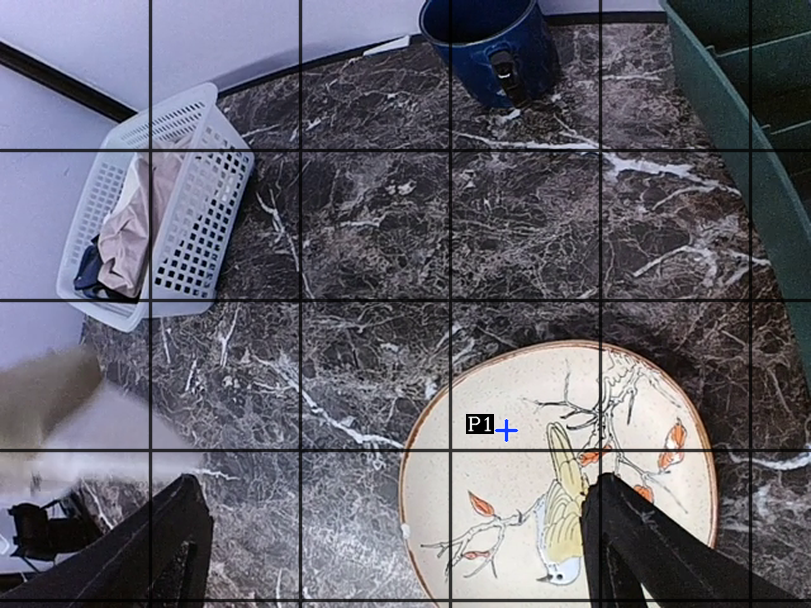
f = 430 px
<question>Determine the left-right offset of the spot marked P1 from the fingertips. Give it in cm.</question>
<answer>right: 6.9 centimetres</answer>
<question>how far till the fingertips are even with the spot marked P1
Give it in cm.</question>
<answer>13.7 centimetres</answer>
